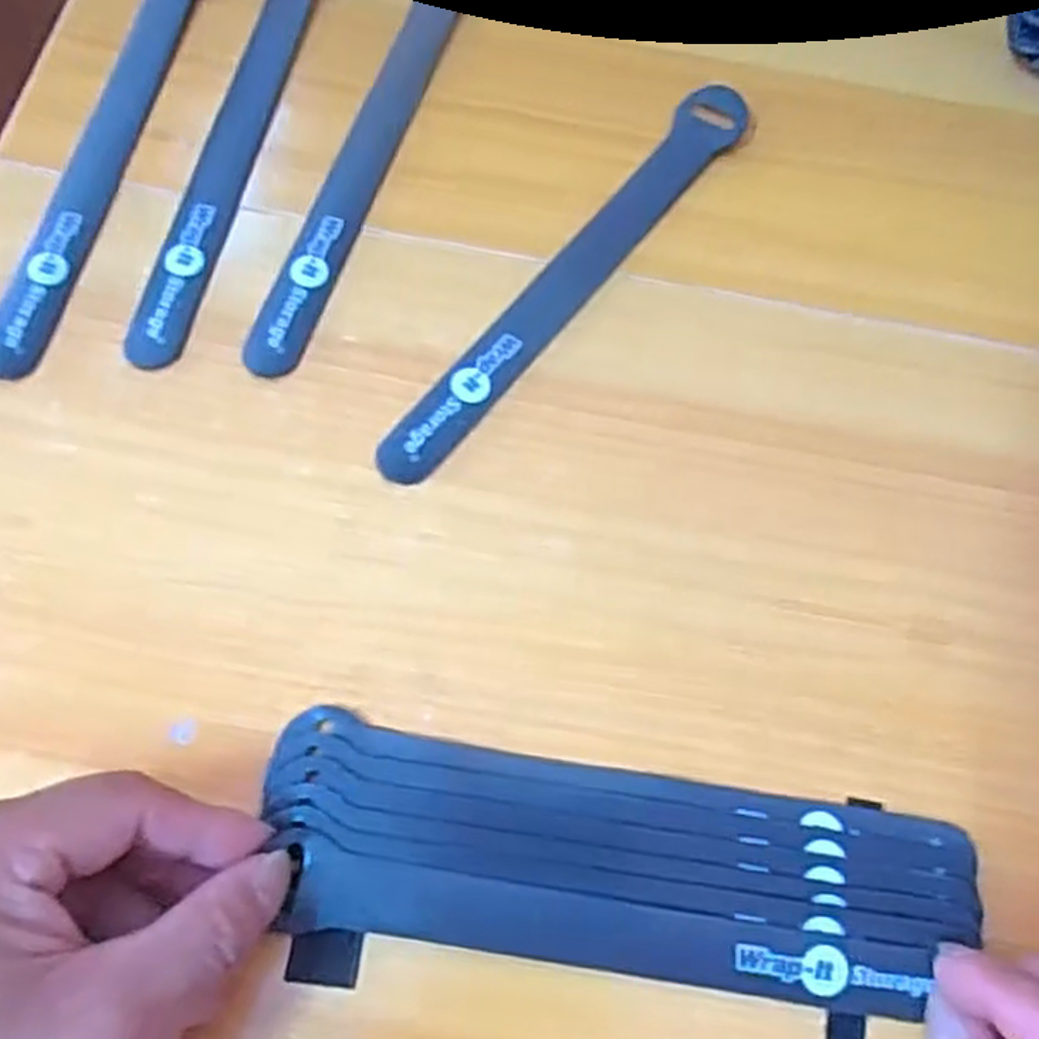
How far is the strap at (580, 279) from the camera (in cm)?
34.8
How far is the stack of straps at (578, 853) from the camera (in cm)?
27.6
